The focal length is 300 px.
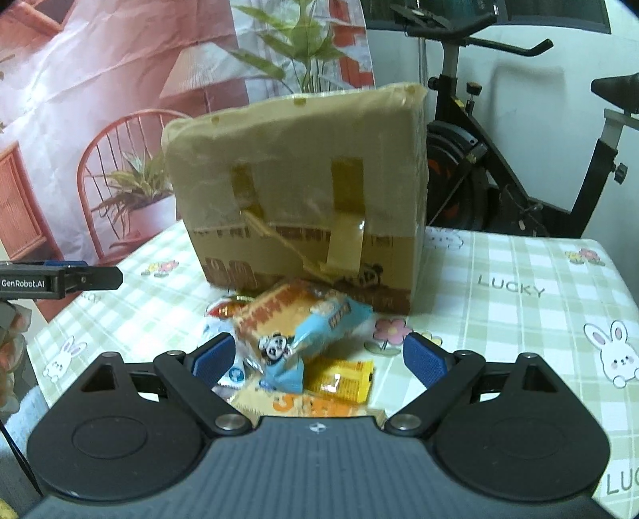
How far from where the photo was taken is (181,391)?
0.067 metres

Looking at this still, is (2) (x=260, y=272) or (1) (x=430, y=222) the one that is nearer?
(2) (x=260, y=272)

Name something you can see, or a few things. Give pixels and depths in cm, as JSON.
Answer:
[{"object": "table", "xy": [519, 288], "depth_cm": 30.7}, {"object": "exercise bike", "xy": [499, 160], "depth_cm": 75.6}, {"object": "taped cardboard box", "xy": [304, 192], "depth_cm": 27.0}, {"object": "yellow packet", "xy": [342, 379], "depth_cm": 24.6}]

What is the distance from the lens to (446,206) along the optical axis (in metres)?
1.035

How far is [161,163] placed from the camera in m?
0.660

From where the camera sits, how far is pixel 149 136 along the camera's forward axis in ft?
2.007

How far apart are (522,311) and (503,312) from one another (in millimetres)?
25

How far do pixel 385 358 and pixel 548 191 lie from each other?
1037 millimetres

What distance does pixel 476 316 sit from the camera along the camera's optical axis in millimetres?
288

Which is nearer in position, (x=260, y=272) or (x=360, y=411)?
(x=360, y=411)

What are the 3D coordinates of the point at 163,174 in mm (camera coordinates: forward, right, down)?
(675, -401, -236)

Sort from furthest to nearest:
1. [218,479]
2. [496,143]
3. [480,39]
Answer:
[496,143] > [480,39] > [218,479]

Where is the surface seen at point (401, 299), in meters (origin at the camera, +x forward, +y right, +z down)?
(0.302, 0.087, 0.036)

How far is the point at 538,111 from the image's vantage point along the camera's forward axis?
73.8cm

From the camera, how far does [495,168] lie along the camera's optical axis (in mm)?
785

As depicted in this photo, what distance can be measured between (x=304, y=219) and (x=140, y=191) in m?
0.611

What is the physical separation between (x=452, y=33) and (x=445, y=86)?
337 mm

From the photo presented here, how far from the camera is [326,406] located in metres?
0.207
